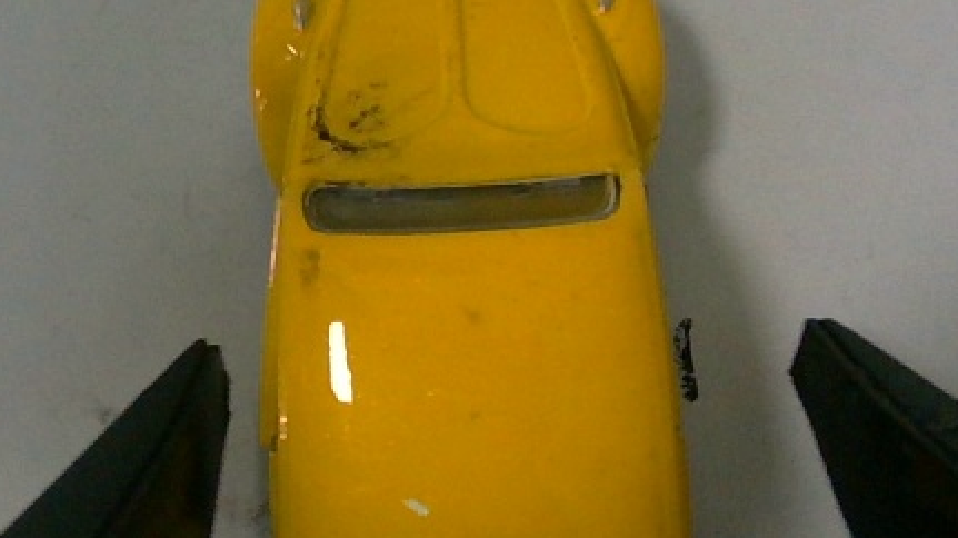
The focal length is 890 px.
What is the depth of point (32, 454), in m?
0.11
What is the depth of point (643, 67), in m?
0.10
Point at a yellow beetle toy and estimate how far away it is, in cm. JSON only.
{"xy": [465, 252], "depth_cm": 8.4}
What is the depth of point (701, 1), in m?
0.12
